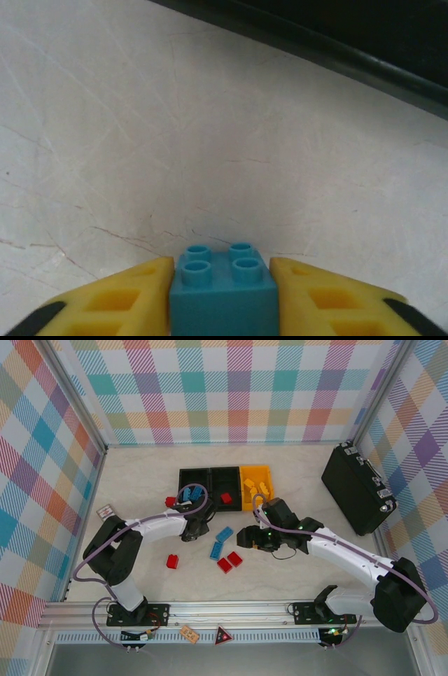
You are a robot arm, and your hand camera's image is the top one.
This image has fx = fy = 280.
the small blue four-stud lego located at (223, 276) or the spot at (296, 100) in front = small blue four-stud lego located at (223, 276)
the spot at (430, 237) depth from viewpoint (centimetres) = 11
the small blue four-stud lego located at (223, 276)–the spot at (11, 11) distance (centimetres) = 12
